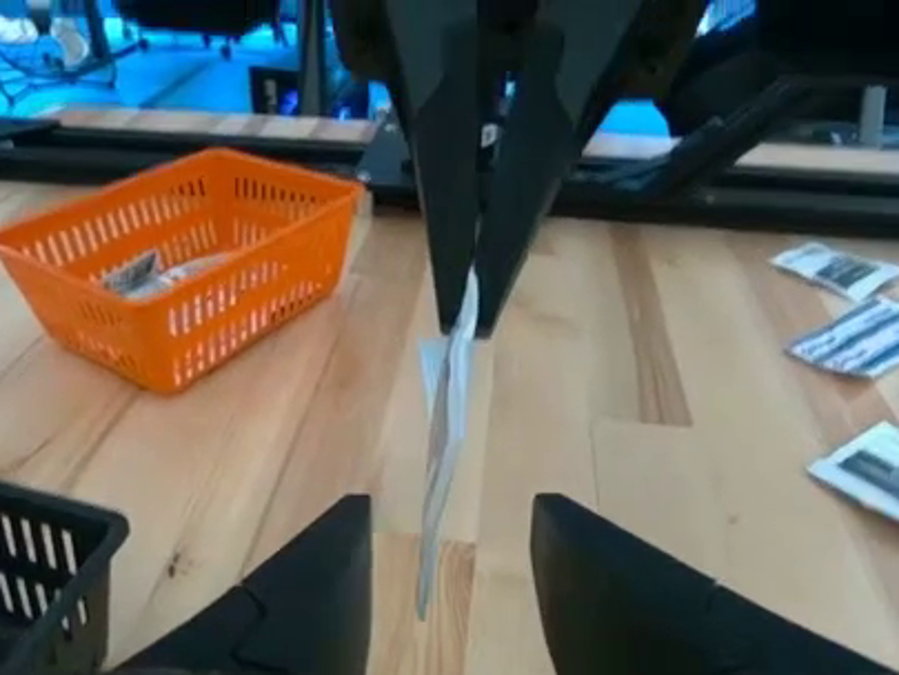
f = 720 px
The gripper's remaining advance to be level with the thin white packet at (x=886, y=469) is 172 millimetres.
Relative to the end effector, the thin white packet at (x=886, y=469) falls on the right.
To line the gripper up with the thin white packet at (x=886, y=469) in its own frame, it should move 194 millimetres to the right and 70 millimetres down.
